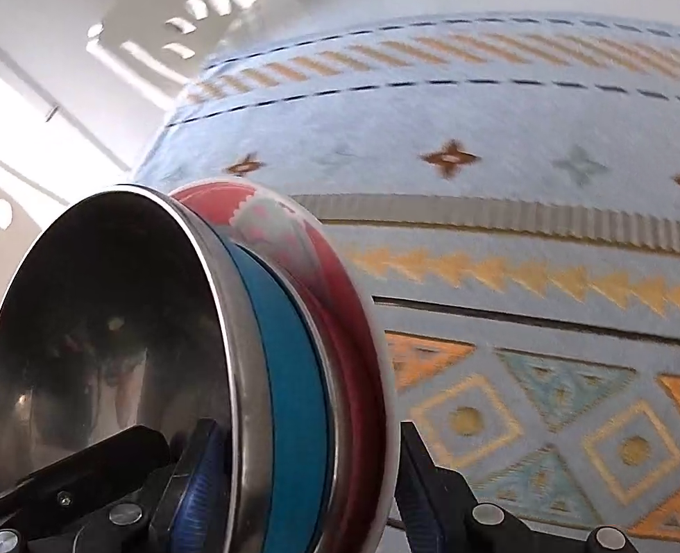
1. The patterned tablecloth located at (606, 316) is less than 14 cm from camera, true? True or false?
False.
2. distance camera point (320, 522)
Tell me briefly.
8.0 cm or so.
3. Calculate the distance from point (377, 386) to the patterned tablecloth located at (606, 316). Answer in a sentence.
It comes to 19.5 cm.
